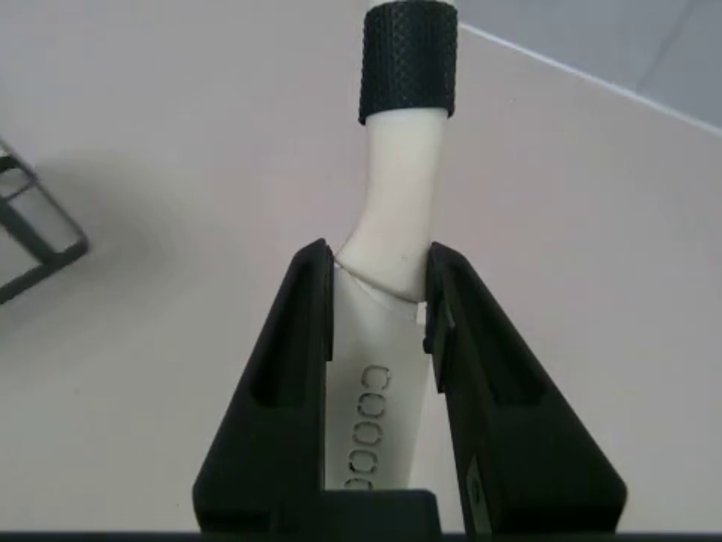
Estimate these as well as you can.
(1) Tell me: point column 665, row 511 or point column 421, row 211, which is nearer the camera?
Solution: point column 421, row 211
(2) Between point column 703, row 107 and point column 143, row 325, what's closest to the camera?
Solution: point column 143, row 325
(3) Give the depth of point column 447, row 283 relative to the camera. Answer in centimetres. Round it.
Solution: approx. 11 cm
